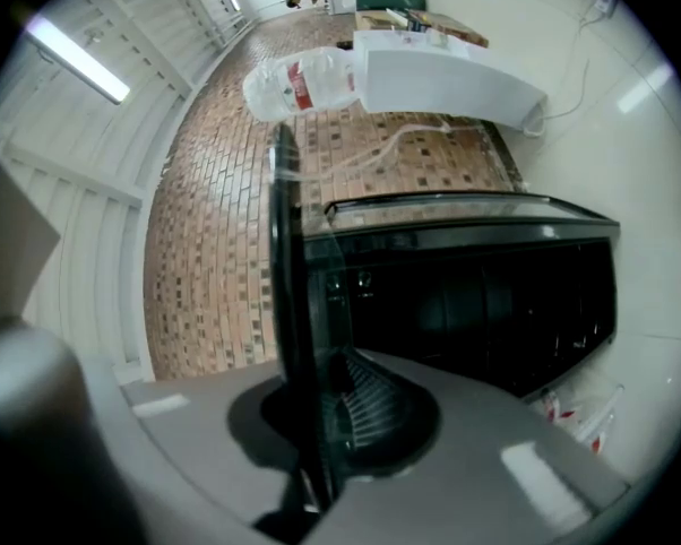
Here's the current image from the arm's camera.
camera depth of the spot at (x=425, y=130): 62 cm
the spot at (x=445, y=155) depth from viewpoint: 60 cm
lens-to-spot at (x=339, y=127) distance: 67 cm
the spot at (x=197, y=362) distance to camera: 68 cm
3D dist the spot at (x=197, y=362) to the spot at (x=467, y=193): 139 cm
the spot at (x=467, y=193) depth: 44 cm
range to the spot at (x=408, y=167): 62 cm
